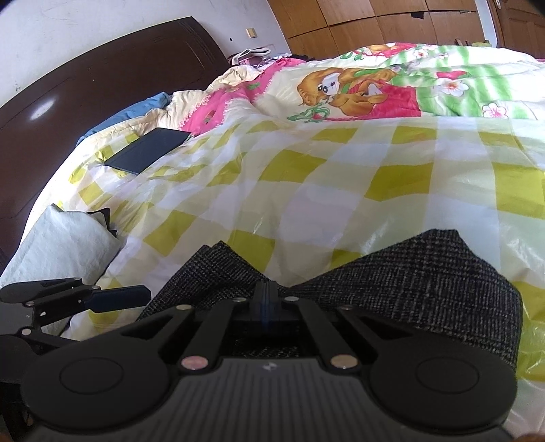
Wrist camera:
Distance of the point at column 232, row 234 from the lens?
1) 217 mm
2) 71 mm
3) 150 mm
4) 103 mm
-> 1) 217 mm
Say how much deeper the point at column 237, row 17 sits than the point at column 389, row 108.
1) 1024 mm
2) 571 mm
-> 1) 1024 mm
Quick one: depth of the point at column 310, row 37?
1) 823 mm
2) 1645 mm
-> 2) 1645 mm
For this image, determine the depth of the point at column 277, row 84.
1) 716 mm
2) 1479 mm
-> 1) 716 mm
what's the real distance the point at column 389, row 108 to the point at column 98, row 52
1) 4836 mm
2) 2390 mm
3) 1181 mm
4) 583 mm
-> 3) 1181 mm
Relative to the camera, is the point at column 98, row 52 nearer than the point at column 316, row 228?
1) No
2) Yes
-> 1) No
